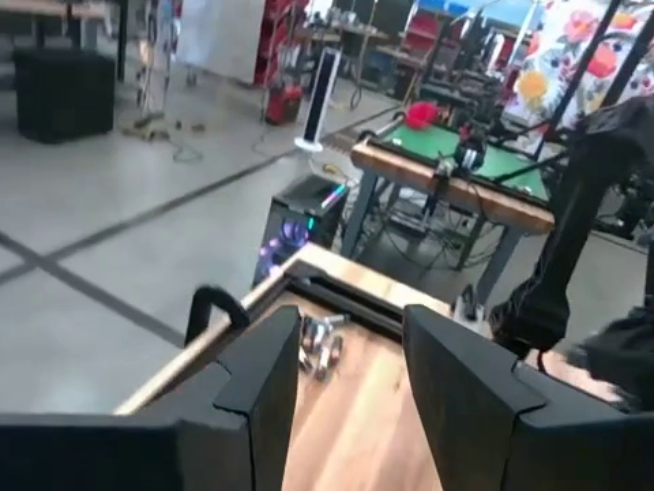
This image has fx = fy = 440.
**Taking depth into account, what's the distance between pixel 164,203 and pixel 454,370, in m?**
2.83 m

**distance from camera to pixel 198,318, in m?**
0.66 m

**As seen in the photo, which lies farther from the camera: pixel 192,87 or pixel 514,302?**
pixel 192,87

